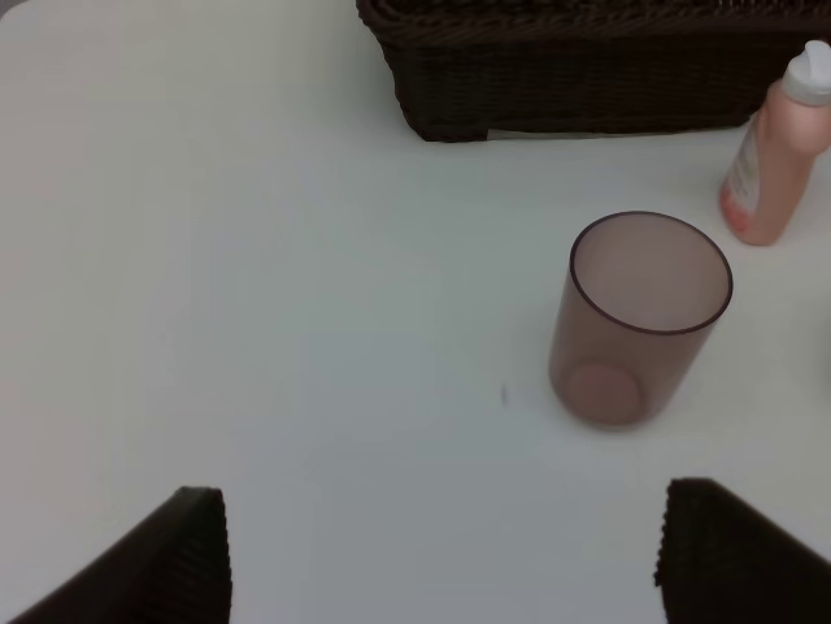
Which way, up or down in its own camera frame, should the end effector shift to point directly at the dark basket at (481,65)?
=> up
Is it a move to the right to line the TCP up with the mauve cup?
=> yes
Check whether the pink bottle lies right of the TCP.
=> yes
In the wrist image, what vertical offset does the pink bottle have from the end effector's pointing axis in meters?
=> up 0.001 meters
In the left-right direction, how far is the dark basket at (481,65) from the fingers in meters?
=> right 0.033 meters
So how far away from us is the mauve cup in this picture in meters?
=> 0.377 meters
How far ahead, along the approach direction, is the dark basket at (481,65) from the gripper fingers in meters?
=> 0.387 meters
